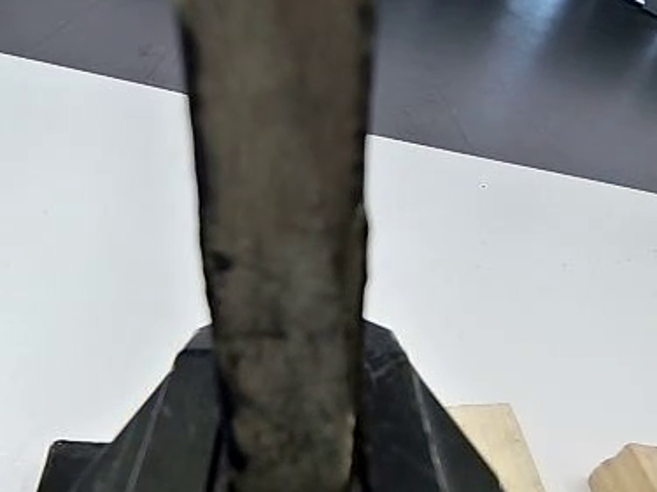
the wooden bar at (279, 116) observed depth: 44 mm
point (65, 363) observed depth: 187 mm
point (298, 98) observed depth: 44 mm
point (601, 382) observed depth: 249 mm
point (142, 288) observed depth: 227 mm
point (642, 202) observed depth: 433 mm
